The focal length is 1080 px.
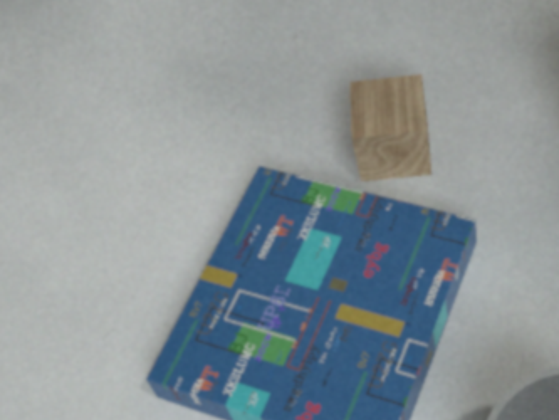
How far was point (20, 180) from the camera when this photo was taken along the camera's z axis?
63.9 centimetres

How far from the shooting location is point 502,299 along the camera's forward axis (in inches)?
21.07

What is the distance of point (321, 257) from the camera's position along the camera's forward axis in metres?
0.54

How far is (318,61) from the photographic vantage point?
2.130ft

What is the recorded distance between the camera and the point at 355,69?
640 mm

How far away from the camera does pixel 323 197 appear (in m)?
0.56
